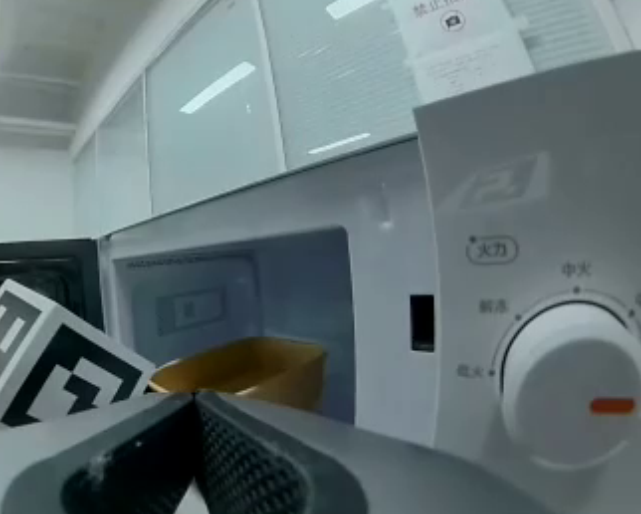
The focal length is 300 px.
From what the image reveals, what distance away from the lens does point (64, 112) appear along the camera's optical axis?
2531mm

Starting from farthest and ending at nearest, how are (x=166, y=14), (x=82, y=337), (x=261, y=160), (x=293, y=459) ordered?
(x=166, y=14) > (x=261, y=160) > (x=82, y=337) > (x=293, y=459)

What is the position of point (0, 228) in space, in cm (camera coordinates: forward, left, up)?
(199.1, 331.8, 29.3)

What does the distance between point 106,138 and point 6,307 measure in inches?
107.28

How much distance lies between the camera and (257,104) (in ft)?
3.710

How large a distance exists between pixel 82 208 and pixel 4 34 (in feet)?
6.955

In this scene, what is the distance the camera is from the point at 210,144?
130.0 cm

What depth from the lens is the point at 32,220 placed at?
2.305 metres

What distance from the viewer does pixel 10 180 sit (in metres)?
2.081

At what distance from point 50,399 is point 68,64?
4.063 m

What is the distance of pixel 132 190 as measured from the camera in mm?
1764

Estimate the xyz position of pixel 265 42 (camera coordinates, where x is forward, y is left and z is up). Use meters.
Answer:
(1.079, 0.160, 0.873)

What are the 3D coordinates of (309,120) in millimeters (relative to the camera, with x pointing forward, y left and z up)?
(1025, 17, 471)

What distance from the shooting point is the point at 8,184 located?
2062mm

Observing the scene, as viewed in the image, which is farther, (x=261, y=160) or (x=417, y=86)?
(x=261, y=160)

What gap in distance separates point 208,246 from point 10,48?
12.986 feet

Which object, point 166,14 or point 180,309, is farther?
point 166,14

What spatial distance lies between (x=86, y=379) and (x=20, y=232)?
373.6 centimetres

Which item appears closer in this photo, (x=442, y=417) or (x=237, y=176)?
(x=442, y=417)

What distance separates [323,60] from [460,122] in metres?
1.086

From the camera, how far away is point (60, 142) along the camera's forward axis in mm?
2589

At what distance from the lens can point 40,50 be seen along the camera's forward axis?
73.11 inches

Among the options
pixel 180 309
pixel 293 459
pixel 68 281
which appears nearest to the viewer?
pixel 293 459
